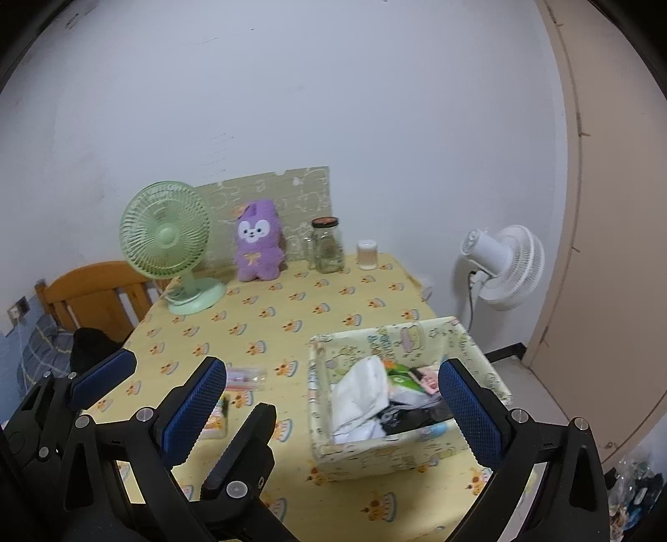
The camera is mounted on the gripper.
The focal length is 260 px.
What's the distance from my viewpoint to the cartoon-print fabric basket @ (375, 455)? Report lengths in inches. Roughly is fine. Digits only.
7

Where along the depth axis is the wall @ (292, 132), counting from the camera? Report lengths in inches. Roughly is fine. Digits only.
24

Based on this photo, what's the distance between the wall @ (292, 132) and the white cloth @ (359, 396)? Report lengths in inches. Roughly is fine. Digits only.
26

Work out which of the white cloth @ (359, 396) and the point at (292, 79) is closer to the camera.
white cloth @ (359, 396)

